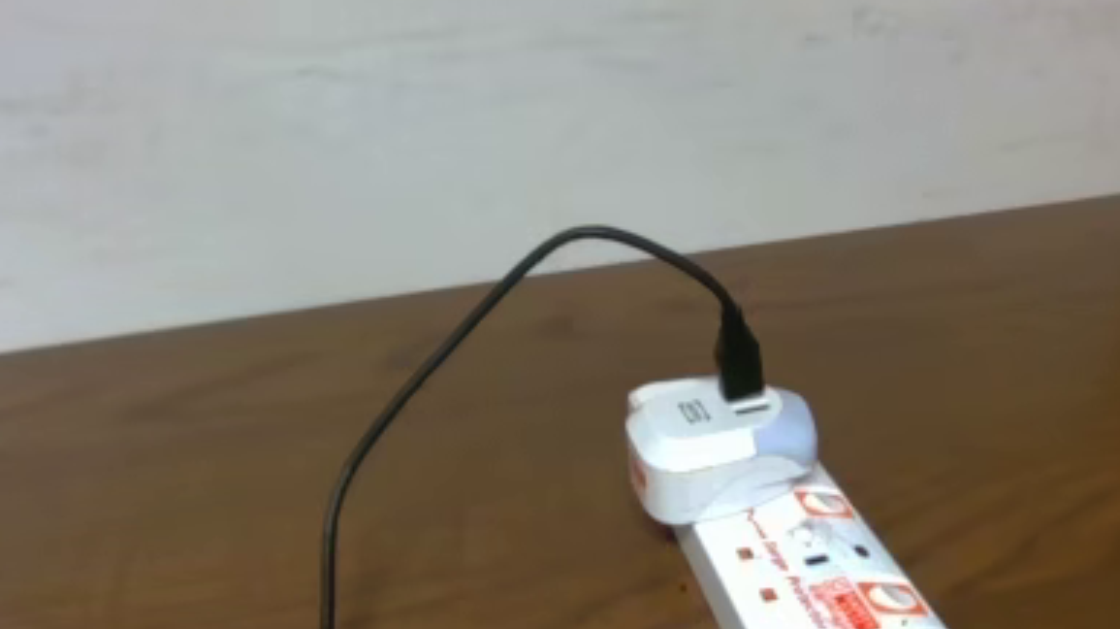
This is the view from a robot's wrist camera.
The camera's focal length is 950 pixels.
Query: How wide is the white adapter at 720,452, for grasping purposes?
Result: My estimate is 6.8 cm.
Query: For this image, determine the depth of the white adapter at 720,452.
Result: 34.1 cm from the camera.
